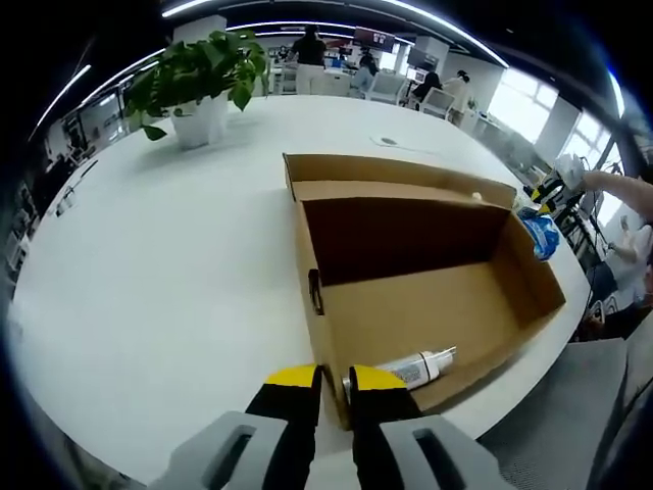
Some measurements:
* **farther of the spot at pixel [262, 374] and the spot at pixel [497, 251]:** the spot at pixel [497, 251]
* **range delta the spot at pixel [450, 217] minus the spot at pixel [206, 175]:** -10.8 cm
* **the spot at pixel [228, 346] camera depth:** 17.0 cm
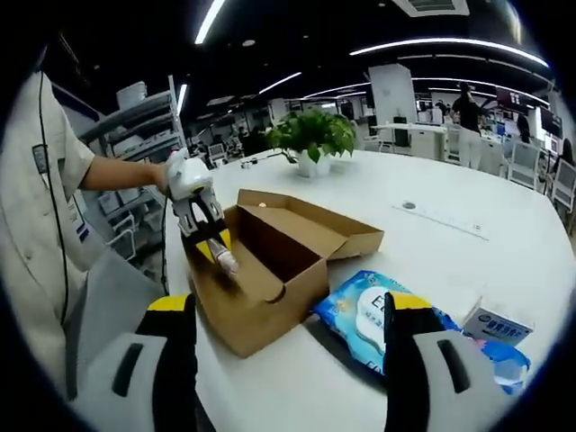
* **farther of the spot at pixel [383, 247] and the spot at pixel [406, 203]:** the spot at pixel [406, 203]
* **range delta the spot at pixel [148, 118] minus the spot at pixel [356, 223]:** 203.6 cm
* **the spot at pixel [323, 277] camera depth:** 23.2 cm
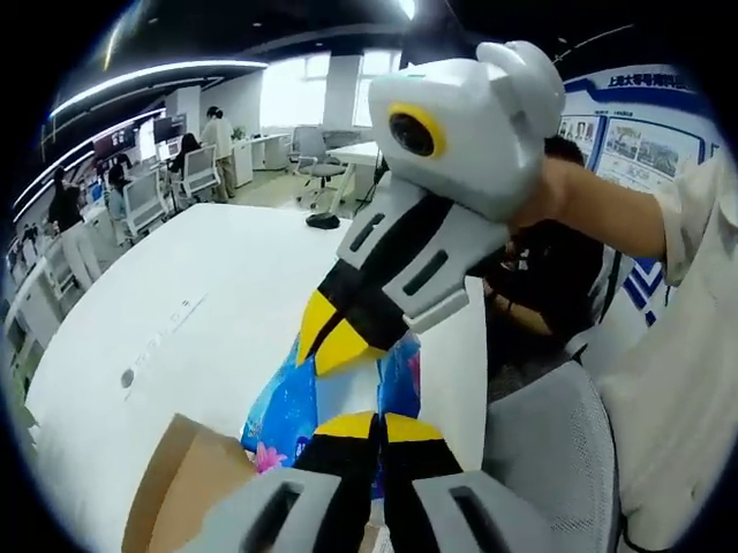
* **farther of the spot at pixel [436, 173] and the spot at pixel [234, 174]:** the spot at pixel [234, 174]
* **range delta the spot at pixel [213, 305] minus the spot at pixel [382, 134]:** 31.6 cm
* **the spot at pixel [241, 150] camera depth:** 273.0 cm
